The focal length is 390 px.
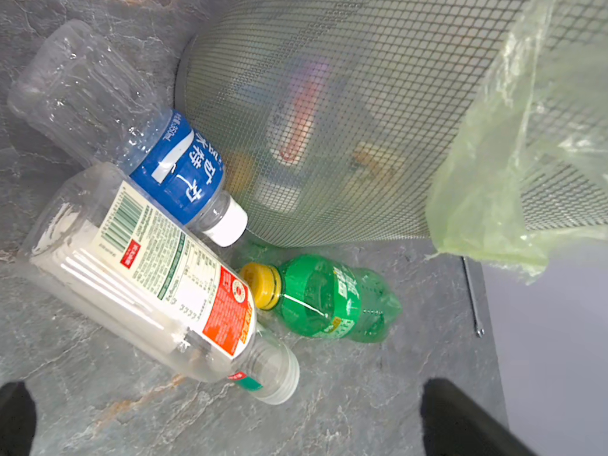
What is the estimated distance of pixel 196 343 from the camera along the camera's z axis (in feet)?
0.69

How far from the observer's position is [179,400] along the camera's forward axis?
267 millimetres

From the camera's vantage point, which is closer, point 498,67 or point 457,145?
point 498,67

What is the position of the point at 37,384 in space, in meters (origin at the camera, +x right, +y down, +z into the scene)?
(-0.145, 0.081, 0.197)

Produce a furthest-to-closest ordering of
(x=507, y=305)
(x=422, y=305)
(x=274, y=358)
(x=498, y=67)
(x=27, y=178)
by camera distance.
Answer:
(x=507, y=305), (x=422, y=305), (x=274, y=358), (x=27, y=178), (x=498, y=67)

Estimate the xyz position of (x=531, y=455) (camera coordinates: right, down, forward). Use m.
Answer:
(0.039, 0.037, 0.086)

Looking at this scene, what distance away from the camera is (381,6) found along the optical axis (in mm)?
179

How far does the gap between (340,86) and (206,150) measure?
3.41 inches

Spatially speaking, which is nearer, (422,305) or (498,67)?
(498,67)

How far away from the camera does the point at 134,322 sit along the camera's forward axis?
189mm

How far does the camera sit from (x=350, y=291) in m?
0.34

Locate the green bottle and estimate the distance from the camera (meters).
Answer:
(330, 297), 0.323 meters

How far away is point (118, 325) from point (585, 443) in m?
0.73

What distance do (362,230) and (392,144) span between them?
0.251 feet

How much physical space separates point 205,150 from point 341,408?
277 mm

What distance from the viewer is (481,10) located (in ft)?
0.51

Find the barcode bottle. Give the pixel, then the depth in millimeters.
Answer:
(160, 286), 191 millimeters

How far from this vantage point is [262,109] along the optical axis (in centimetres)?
24.3

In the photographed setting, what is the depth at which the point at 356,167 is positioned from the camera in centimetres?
22.7
